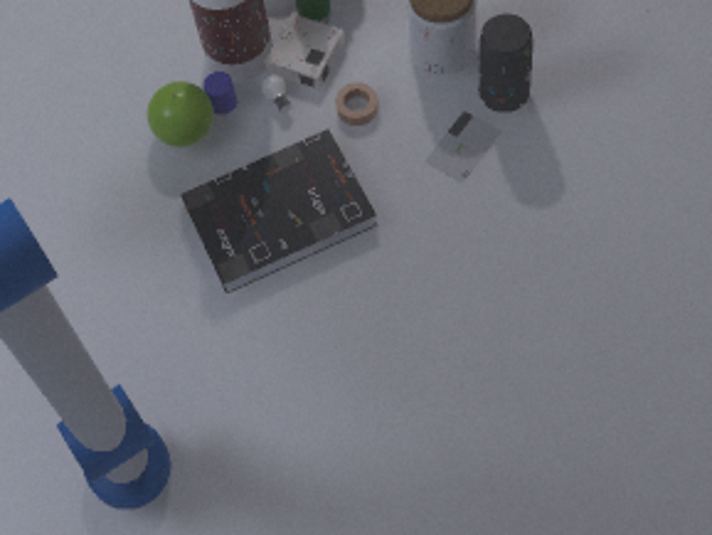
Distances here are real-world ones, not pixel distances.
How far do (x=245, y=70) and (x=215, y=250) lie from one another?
0.826 feet

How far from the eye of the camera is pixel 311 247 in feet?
5.18

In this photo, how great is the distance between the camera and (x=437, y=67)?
1.67 metres

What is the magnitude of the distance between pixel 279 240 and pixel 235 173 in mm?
106

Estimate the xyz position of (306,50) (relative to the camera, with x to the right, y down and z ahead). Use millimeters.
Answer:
(-61, -270, 1686)

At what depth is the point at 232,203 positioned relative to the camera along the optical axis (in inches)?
62.99

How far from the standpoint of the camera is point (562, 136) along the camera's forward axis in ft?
5.37

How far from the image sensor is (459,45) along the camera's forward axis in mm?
1632

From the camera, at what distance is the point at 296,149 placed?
1.63 meters

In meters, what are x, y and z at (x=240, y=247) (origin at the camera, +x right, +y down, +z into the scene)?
(-0.134, -0.023, 1.574)

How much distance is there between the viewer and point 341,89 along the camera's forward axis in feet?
5.47

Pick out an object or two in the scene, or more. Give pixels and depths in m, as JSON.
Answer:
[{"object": "card", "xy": [464, 146], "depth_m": 1.640}, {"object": "jar", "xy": [442, 20], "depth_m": 1.584}]

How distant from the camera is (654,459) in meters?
1.46
